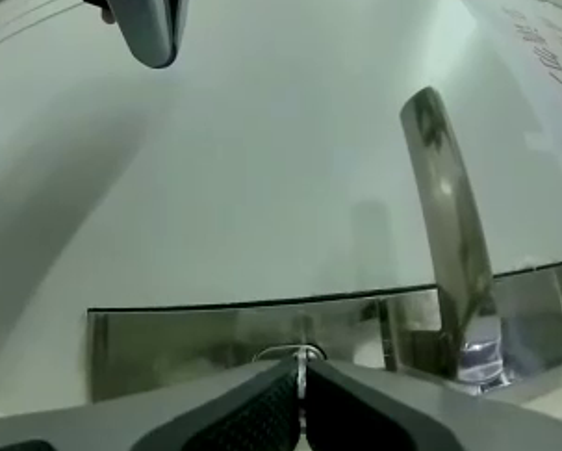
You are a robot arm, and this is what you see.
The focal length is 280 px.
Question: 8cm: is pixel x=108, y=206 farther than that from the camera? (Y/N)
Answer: Y

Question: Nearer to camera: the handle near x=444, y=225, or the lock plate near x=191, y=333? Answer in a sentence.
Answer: In the depth comparison of the handle near x=444, y=225 and the lock plate near x=191, y=333, the closer one is the handle.

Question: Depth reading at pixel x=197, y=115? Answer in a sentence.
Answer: The z-distance from the camera to pixel x=197, y=115 is 21.7cm.

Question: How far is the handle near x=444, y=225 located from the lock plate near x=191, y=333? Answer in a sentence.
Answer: A string stretched from the handle near x=444, y=225 to the lock plate near x=191, y=333 would measure 14.5cm.

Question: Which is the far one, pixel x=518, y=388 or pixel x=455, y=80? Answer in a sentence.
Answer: Measured from the camera, the farther of pixel x=518, y=388 and pixel x=455, y=80 is pixel x=455, y=80.

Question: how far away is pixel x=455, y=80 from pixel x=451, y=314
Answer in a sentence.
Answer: Measured point to point, pixel x=451, y=314 and pixel x=455, y=80 are 23.0cm apart.

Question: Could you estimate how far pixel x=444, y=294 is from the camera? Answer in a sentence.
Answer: The distance between the camera and pixel x=444, y=294 comes out to 10.5cm.

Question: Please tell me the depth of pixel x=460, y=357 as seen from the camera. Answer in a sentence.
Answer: From the viewpoint of this photo, pixel x=460, y=357 is 9.3cm away.

